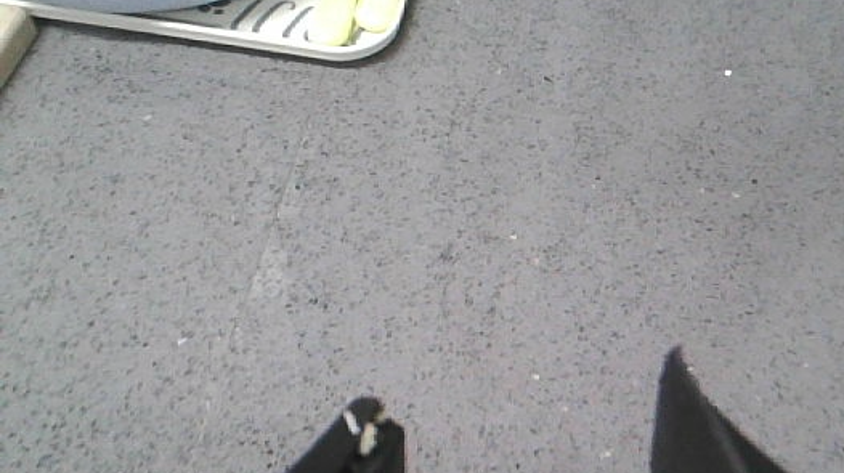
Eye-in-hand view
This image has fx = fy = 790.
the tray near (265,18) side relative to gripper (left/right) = left
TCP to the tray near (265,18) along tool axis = 363 mm
